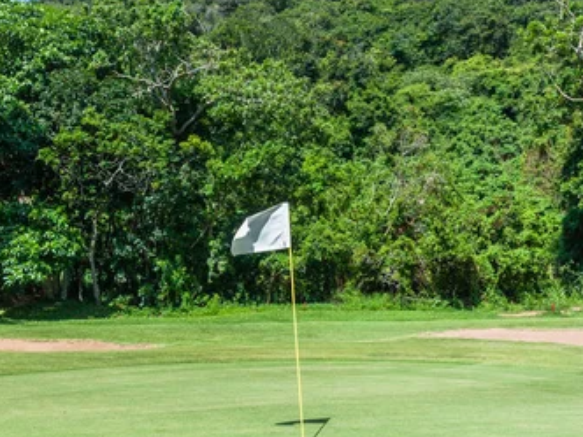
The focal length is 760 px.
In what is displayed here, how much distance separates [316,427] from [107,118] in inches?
871

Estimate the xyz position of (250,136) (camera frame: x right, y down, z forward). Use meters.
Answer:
(-1.70, -3.36, 30.91)

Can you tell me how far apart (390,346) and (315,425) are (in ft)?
31.5

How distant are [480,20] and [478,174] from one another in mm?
26802

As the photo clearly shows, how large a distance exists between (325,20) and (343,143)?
95.7 ft

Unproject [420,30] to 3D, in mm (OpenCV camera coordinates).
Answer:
(11391, -16659, 68506)

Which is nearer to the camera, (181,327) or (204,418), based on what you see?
(204,418)

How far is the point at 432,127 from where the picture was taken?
48716 millimetres

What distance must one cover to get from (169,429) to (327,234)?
21.7m

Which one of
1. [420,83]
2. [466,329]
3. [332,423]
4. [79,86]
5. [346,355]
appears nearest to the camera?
[332,423]

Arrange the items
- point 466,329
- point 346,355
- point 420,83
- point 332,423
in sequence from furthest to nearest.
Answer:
point 420,83
point 466,329
point 346,355
point 332,423

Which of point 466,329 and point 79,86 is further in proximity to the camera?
point 79,86

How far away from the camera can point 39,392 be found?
11.1 meters

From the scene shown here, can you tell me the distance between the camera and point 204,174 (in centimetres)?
2910

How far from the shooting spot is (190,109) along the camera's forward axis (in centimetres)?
3149

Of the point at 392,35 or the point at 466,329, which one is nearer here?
the point at 466,329

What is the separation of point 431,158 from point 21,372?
21898 mm

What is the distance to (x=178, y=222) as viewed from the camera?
1162 inches

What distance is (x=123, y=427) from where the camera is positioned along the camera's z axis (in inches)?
326

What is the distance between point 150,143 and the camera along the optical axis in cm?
2769

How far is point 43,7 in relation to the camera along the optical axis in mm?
33430

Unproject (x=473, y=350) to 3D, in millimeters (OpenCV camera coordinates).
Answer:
(4020, 2929, 17029)

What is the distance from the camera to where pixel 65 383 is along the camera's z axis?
1198cm
